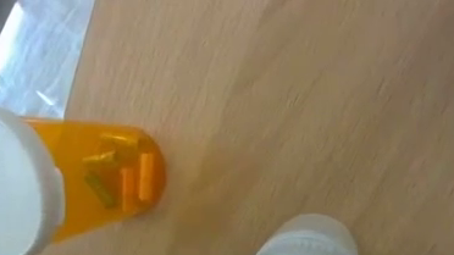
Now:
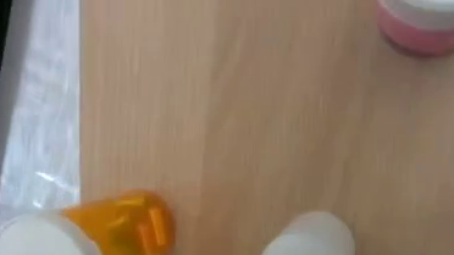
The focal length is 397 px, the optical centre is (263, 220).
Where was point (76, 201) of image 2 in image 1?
[58, 118]
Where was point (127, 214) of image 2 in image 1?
[113, 151]
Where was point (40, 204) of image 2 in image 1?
[20, 114]
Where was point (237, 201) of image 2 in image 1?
[247, 175]
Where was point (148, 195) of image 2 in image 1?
[144, 138]
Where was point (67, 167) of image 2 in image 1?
[61, 82]
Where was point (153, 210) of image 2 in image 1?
[145, 156]
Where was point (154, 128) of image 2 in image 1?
[174, 59]
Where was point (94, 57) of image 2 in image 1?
out of view
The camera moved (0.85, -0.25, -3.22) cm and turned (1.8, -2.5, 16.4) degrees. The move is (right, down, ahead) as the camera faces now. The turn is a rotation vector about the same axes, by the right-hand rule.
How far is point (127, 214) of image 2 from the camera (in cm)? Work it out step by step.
Match in image 1: (113, 151)
Lens distortion: small
Corrected for the turn = (113, 151) rotated by (-1.8, 2.5, -16.4) degrees = (121, 206)
Disparity in y = 206 - 214 = -8 px, too small to triangulate
Depth ~ 18.0 cm
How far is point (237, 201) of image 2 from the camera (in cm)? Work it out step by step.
Match in image 1: (247, 175)
Lens distortion: small
Corrected for the turn = (247, 175) rotated by (-1.8, 2.5, -16.4) degrees = (254, 191)
Disparity in x = 254 - 237 = 17 px
Pixels from centre = 254 - 263 = -9 px
Depth = (focal length * move right - pixels from centre * move ahead) / disparity = (397 * 0.85 - (-9) * (-3.22)) / 17 = (337.45 - 28.98) / 17 = 308.47 / 17 = 18.1 cm
